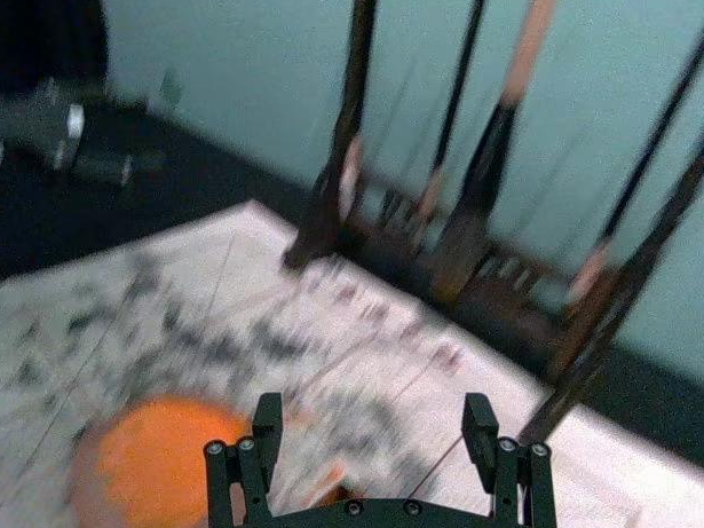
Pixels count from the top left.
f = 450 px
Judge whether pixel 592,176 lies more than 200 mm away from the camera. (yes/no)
yes

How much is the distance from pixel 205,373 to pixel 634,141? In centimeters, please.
approx 37.0 cm

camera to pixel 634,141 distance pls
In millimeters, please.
Looks like 351 mm.

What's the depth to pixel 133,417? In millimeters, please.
Estimated at 263 mm.

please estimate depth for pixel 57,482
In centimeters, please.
The depth is 24.2 cm.

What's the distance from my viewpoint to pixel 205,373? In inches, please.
12.4 in.

